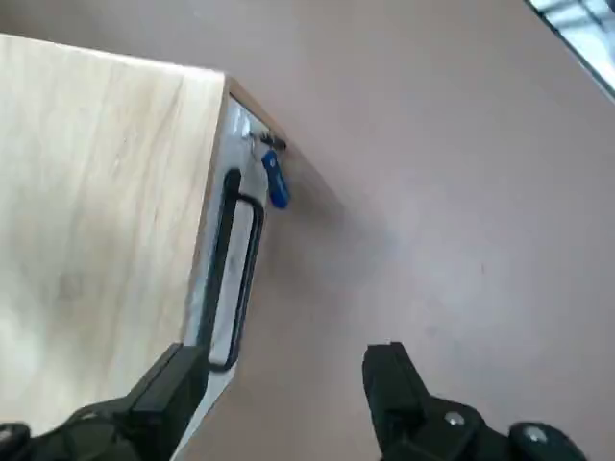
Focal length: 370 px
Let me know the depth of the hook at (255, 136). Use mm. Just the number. 350
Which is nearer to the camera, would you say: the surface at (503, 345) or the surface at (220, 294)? surface at (220, 294)
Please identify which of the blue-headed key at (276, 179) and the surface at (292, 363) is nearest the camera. blue-headed key at (276, 179)
